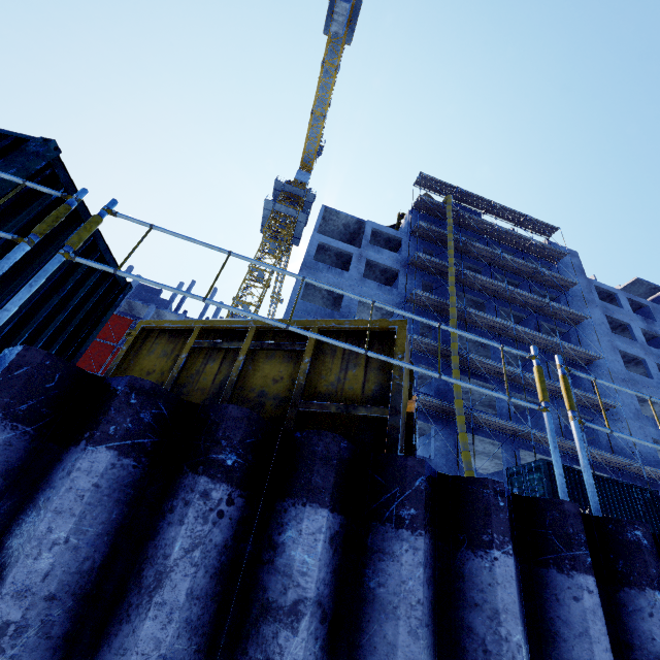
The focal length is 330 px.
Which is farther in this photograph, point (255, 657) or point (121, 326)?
point (121, 326)

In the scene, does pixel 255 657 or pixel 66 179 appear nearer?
pixel 255 657

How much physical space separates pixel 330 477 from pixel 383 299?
23.4m

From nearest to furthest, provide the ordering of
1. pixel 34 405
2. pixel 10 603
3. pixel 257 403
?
1. pixel 10 603
2. pixel 34 405
3. pixel 257 403

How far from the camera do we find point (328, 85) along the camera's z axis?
41188 mm

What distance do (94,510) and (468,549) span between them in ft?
5.85

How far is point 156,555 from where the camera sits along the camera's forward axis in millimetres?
1352

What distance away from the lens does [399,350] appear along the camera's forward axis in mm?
3291

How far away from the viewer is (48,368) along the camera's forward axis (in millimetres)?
1582

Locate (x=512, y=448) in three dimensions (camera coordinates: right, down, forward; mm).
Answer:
(11479, 7447, 20812)

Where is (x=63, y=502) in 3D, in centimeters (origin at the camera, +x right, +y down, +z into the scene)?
(-106, 69, 131)

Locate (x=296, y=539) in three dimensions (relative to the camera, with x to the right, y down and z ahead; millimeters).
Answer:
(-150, 939, 1477)

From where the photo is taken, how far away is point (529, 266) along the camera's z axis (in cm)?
2961

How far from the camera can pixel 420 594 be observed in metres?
1.49

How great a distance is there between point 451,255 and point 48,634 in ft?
90.2

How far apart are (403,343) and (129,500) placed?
2.55m

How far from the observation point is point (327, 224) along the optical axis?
29.9m

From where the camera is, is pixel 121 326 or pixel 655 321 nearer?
pixel 655 321

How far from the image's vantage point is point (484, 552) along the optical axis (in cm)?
169

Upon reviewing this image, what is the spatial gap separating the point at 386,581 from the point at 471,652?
1.63 ft

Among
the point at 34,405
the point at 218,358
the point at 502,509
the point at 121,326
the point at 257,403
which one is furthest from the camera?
the point at 121,326

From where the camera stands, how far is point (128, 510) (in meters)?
1.46

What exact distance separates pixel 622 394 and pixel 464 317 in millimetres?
14636
